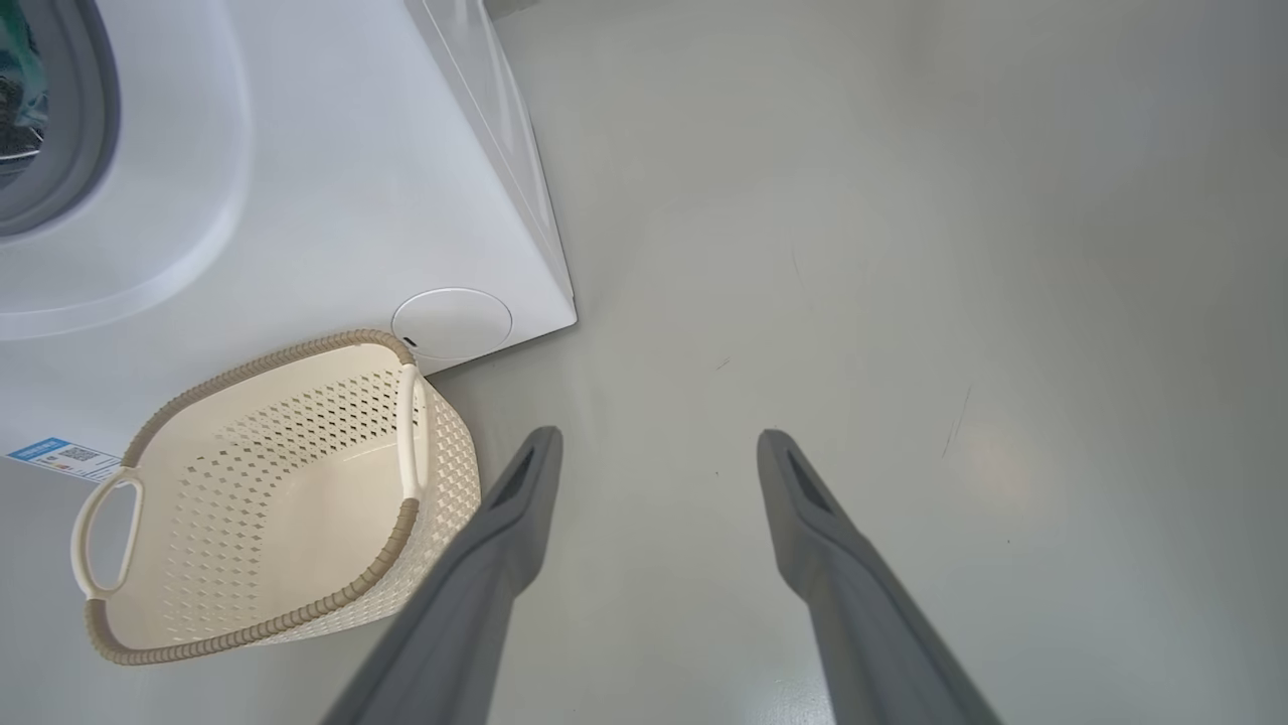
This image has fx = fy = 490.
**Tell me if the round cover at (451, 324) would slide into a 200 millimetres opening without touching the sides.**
yes

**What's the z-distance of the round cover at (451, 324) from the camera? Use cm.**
46 centimetres

